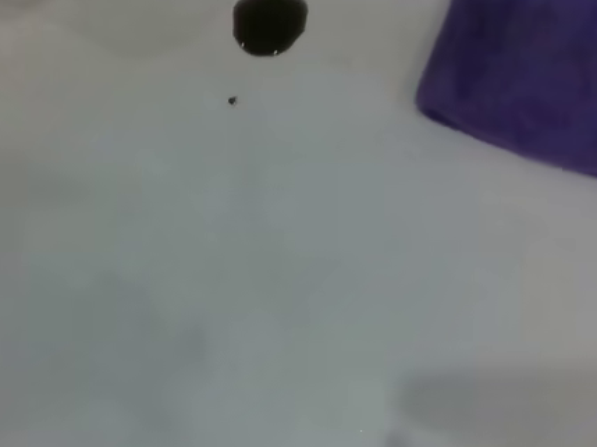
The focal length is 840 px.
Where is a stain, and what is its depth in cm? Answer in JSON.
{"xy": [269, 21], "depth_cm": 41.6}
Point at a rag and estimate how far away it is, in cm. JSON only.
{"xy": [546, 74], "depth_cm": 37.9}
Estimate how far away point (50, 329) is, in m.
0.419
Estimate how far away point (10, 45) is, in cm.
44.3
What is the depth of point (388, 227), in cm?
39.1
